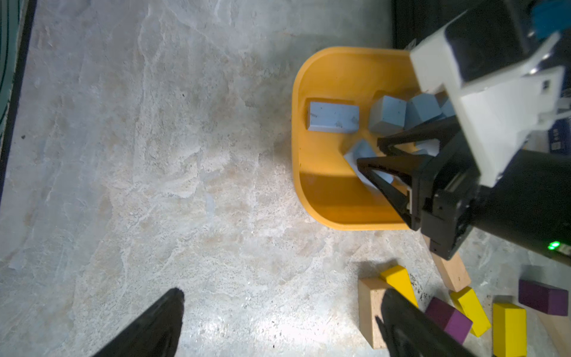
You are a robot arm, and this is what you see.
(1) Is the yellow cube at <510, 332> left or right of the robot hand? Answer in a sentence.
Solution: In this image, the yellow cube at <510, 332> sits on the gripper's right.
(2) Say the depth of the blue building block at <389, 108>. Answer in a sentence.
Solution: From where the picture was taken, the blue building block at <389, 108> is about 0.232 meters away.
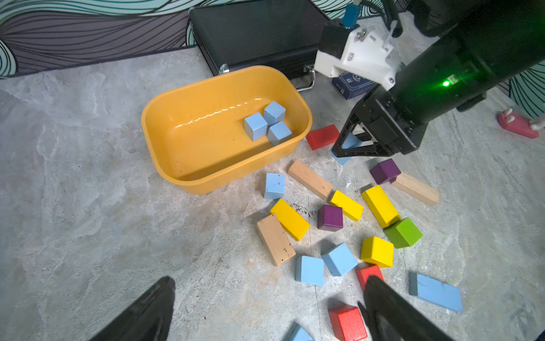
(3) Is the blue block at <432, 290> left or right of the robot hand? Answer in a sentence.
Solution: In this image, the blue block at <432, 290> sits on the gripper's right.
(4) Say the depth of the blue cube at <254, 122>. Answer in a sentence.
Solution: From where the picture was taken, the blue cube at <254, 122> is about 0.334 meters away.
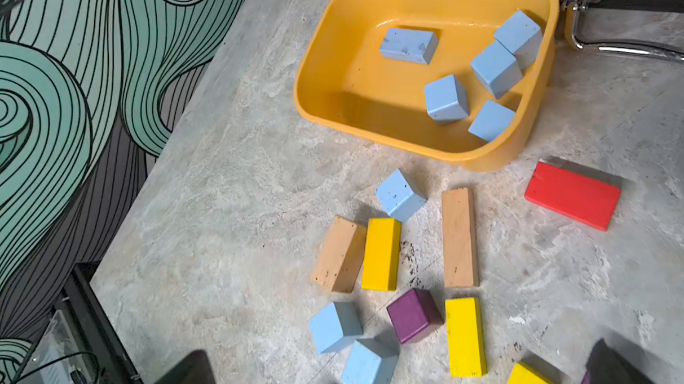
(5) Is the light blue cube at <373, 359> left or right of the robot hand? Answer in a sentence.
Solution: In this image, the light blue cube at <373, 359> sits on the gripper's left.
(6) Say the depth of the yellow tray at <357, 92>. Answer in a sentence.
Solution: From where the picture was taken, the yellow tray is about 0.437 meters away.
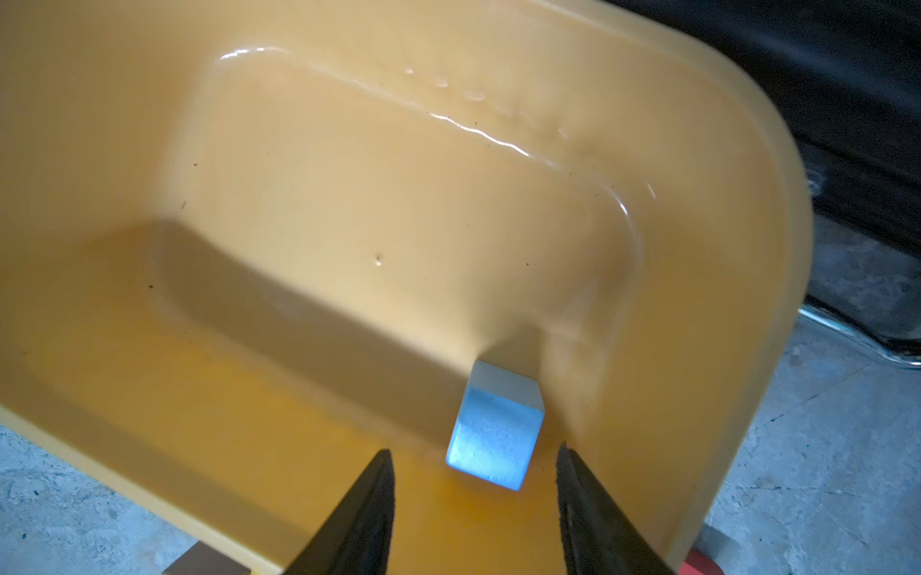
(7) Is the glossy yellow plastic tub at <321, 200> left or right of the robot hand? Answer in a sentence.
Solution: In this image, the glossy yellow plastic tub sits on the gripper's left.
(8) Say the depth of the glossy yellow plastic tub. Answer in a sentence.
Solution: From where the picture was taken, the glossy yellow plastic tub is about 0.149 meters away.
